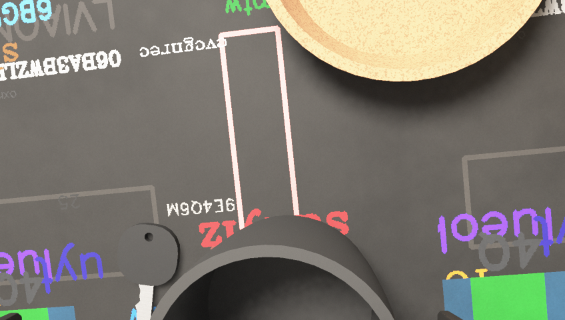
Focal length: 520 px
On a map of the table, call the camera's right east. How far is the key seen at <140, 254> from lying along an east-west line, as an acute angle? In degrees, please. 84
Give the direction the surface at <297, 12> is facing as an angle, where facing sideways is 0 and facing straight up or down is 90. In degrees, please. 20
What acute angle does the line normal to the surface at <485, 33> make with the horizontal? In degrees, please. 19
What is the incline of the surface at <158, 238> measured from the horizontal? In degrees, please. 0
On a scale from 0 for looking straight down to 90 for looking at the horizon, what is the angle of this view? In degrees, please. 7
